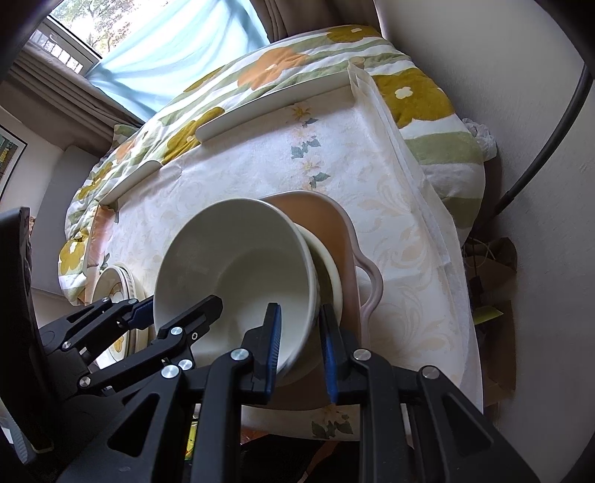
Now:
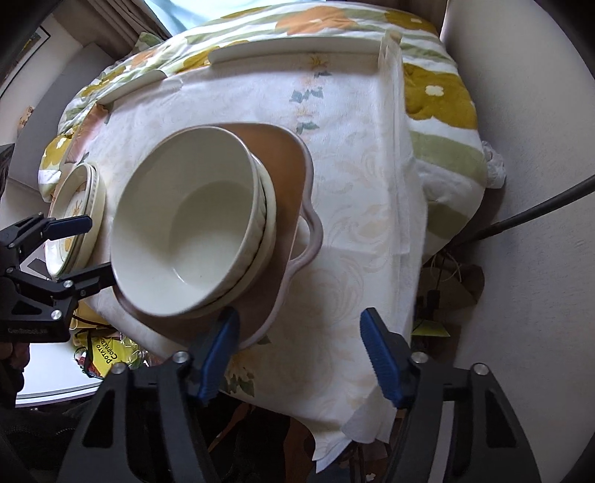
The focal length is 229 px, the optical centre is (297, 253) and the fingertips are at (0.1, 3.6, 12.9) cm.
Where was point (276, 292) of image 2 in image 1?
[359, 336]
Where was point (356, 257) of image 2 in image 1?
[406, 281]
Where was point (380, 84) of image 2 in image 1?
[364, 112]
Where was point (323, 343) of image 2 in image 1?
[402, 365]
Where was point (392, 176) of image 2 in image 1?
[411, 198]
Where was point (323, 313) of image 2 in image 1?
[395, 340]
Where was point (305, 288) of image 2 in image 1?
[373, 325]
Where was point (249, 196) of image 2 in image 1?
[295, 257]
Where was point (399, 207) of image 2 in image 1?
[428, 224]
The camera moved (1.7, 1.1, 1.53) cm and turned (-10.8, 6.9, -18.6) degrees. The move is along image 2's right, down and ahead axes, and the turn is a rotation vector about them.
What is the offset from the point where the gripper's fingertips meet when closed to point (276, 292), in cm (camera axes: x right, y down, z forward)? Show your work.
Same point in image 1: (359, 336)
Lens distortion: small
Corrected for the turn = (359, 336) rotated by (10.8, -6.9, 18.6) degrees = (307, 299)
Shift in x = 307 - 276 = 31 px
Pixels from centre = 307 - 297 = 10 px
Depth = (focal length * move right - pixels from centre * move ahead) / shift = (229 * 1.7 - 10 * 1.53) / 31 = (389.3 - 15.3) / 31 = 374 / 31 = 12.1 cm
Right of the camera = (x - centre x) * depth / focal length = (276 - 297) * 12.1 / 229 = -1.1 cm
Down from the camera = (y - centre y) * depth / focal length = (292 - 253) * 12.1 / 229 = 2.1 cm
From the fingertips = (right, down, depth) - fingertips = (-1.1, 2.1, 12.1) - (0.1, 3.6, 12.9) = (-1.2, -1.5, -0.8) cm
Between the fingers? maybe
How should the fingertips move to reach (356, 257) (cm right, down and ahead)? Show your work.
Same point in image 1: (406, 281)
Lens distortion: too large to triangulate
Depth: about 16.6 cm
Right of the camera = (x - centre x) * depth / focal length = (356 - 297) * 16.6 / 229 = 4.3 cm
Down from the camera = (y - centre y) * depth / focal length = (257 - 253) * 16.6 / 229 = 0.3 cm
From the fingertips = (right, down, depth) - fingertips = (4.3, 0.3, 16.6) - (0.1, 3.6, 12.9) = (4.2, -3.3, 3.7) cm
Between the fingers? no
